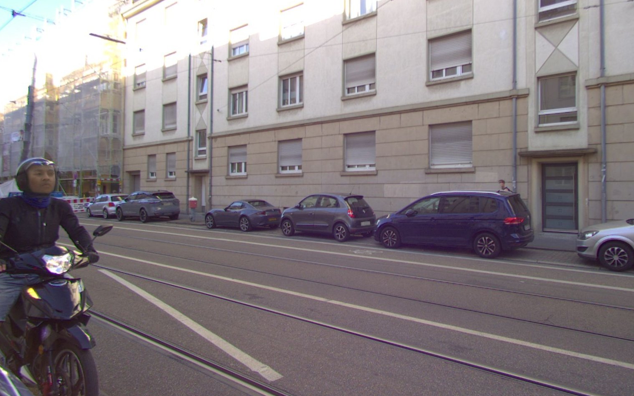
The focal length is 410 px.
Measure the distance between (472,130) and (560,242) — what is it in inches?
183

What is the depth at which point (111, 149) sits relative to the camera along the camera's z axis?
105ft

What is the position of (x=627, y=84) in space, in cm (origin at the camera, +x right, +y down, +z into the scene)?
(887, -316, 1122)

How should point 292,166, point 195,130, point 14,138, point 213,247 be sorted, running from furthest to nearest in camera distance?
point 14,138 → point 195,130 → point 292,166 → point 213,247

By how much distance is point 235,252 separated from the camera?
10.8 meters

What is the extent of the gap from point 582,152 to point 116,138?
98.9 feet

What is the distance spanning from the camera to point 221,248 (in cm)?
1138

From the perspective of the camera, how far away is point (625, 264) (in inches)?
327

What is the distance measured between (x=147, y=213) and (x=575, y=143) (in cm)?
1911

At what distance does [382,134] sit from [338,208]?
4677 millimetres

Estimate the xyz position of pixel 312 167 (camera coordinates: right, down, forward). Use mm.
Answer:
(-218, -1402, 19327)

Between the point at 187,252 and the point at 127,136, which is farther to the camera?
the point at 127,136

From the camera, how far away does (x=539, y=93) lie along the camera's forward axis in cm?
1295

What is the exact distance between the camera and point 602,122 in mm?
11628

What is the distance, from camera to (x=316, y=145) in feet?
62.8

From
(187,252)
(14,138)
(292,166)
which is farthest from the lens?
(14,138)

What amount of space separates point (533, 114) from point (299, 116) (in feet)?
34.5

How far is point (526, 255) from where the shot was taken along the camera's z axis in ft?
33.8

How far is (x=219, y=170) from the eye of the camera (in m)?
24.1

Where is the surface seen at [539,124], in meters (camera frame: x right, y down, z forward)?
(7.20, -2.32, 12.91)

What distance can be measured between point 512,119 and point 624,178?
362 centimetres

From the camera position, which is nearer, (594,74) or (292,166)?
(594,74)

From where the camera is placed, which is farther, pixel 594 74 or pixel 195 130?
pixel 195 130
